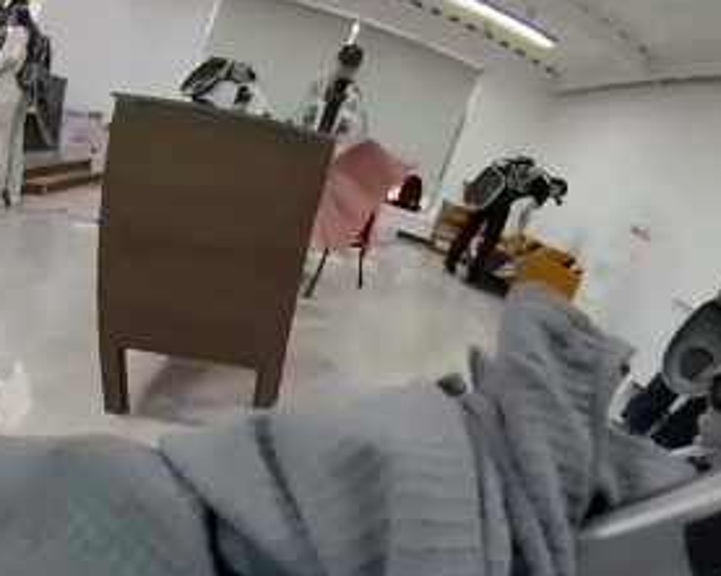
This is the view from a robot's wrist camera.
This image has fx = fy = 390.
Looking at this photo, is pixel (365, 142) or pixel (628, 311) farther from where the picture was taken?
Answer: pixel (628, 311)
Find the distance between pixel (527, 136) and the camera. Use m.
Answer: 5.16
Which sits in front relative to the camera, pixel (352, 381) or pixel (448, 222)?
Answer: pixel (352, 381)
